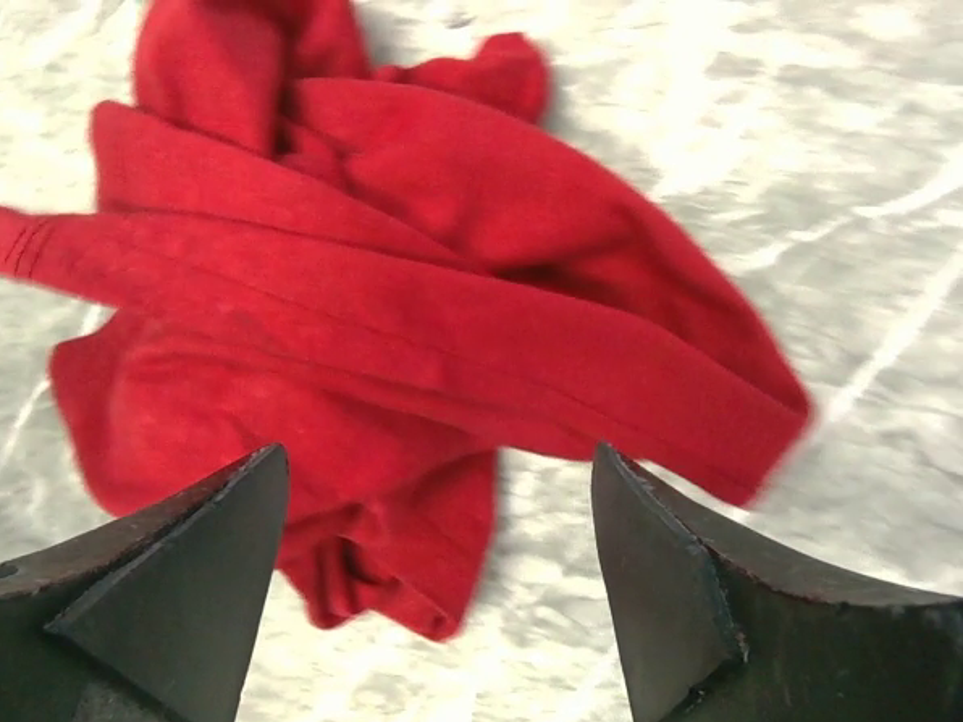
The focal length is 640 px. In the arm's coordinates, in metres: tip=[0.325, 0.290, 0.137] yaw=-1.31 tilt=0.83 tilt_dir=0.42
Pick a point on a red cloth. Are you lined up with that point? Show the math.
Red cloth: pixel (361, 270)
Spot straight below the gripper: (483, 424)
Error right in the image ≈ -0.032 m
Error up in the image ≈ 0.050 m
Image right, in the arm's axes = (cos(yaw), sin(yaw)) = (cos(-1.31), sin(-1.31)) = (0.258, -0.966)
Image up, in the arm's axes = (-sin(yaw), cos(yaw)) = (0.966, 0.258)
Move = error right × image right + error up × image up = -0.032 × (0.258, -0.966) + 0.050 × (0.966, 0.258) = (0.040, 0.044) m
Goal = tip + move = (0.325, 0.290) + (0.040, 0.044) = (0.365, 0.334) m
Distance to move = √(0.040² + 0.044²) = 0.059 m
Lined up (within 0.02 m)? 0.059 ≥ 0.02, so no
